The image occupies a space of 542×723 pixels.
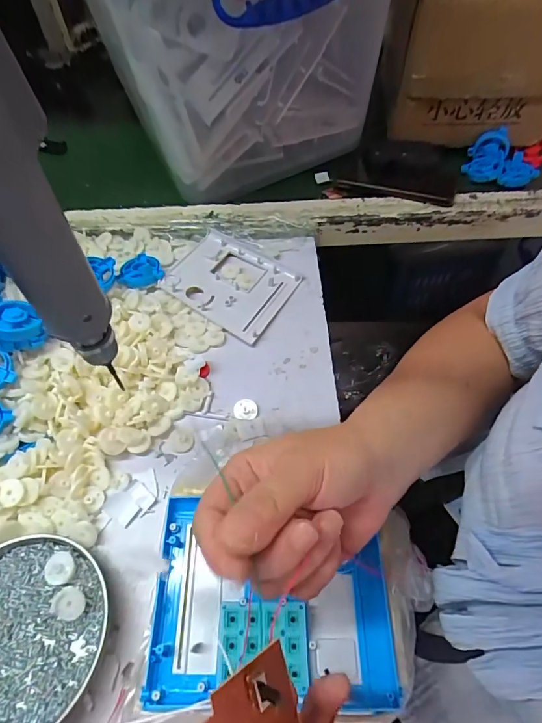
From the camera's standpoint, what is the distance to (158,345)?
0.437 metres

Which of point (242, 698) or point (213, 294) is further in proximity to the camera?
point (213, 294)

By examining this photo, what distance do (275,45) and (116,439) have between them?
1.509 ft

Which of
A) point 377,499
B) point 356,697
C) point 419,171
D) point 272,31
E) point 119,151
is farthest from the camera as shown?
point 119,151

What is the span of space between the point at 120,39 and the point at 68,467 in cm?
43.0

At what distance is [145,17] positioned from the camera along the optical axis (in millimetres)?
407

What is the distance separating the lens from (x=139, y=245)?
0.536 m

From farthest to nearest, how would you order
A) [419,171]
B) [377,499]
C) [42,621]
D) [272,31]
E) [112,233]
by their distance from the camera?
[419,171]
[112,233]
[272,31]
[42,621]
[377,499]

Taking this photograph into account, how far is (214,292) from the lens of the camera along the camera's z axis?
19.22 inches

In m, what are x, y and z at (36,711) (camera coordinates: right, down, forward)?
(-0.159, 0.237, 0.277)

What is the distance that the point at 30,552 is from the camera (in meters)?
0.330

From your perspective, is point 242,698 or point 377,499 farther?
point 377,499

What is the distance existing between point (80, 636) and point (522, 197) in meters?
0.702

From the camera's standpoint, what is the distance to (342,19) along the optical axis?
0.447m

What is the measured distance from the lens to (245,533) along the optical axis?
165 mm

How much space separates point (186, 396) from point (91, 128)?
65.9cm

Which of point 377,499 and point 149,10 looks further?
point 149,10

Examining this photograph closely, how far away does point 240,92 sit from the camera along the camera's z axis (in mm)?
491

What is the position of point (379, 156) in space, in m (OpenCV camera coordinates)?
(0.161, -0.303, 0.606)

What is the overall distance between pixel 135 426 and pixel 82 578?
131mm

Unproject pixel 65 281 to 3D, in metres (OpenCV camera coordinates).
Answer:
(-0.095, -0.037, 0.189)

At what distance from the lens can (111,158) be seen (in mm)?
801

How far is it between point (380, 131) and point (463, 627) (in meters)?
0.619
